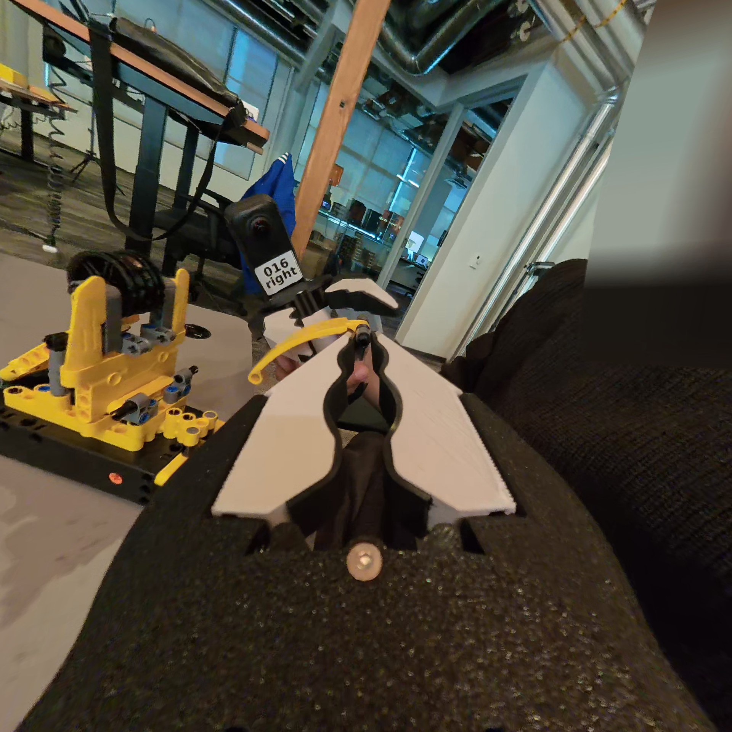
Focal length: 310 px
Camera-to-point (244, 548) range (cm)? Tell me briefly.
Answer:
Point (244, 548) lies at roughly 5.7 centimeters from the camera.
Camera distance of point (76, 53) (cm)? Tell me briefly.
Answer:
Looking through the camera, point (76, 53) is about 110.7 centimeters away.
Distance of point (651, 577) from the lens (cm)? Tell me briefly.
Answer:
From the viewpoint of this photo, point (651, 577) is 16.5 centimeters away.
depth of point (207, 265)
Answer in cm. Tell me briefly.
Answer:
The distance between the lens and point (207, 265) is 289.3 centimeters.
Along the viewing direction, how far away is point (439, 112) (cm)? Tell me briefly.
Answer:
The distance between the lens and point (439, 112) is 360.7 centimeters.
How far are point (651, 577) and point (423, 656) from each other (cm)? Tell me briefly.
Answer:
The real-world distance between point (651, 577) and point (423, 656) is approximately 20.5 centimeters.
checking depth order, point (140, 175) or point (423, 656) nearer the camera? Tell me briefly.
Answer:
Of point (140, 175) and point (423, 656), the lower depth value goes to point (423, 656).
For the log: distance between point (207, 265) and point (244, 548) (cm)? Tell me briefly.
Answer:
Measured point to point, point (207, 265) and point (244, 548) are 334.4 centimeters apart.
